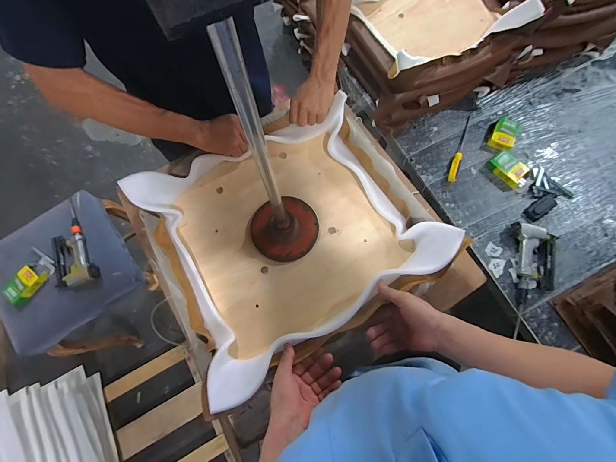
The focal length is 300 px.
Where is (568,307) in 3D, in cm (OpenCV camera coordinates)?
(75.8, 22.2, 87.4)

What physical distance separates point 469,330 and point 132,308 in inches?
67.70

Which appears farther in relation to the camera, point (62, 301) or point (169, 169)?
point (62, 301)

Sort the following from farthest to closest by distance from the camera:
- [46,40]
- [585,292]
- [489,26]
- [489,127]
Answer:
[489,127] → [489,26] → [585,292] → [46,40]

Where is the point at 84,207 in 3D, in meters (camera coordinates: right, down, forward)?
(-0.839, -0.090, 1.125)

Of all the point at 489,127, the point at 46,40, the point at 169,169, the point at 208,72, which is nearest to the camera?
the point at 46,40

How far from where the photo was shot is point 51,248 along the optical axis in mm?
1068

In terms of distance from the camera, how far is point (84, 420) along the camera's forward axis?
50.22 inches

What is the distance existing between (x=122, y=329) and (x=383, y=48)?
183.5 cm

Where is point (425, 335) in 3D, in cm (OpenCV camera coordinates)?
(19.9, 17.8, 51.1)

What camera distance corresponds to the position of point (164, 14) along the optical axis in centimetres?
15.5

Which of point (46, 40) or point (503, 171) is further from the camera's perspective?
point (503, 171)

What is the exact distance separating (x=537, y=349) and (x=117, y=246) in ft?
4.064

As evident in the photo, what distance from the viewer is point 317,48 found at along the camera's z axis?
2.096 feet

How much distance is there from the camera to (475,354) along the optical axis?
45.1cm

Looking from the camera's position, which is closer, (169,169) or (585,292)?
(169,169)

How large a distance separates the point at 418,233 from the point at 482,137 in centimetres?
72.5

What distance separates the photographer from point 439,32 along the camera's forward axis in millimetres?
1018

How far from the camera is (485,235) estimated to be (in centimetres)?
98.1

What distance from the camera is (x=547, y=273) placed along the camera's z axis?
0.928m

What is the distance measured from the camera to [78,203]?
1.123 metres

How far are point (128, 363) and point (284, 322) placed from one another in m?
1.434

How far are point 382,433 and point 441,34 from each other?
1.199m
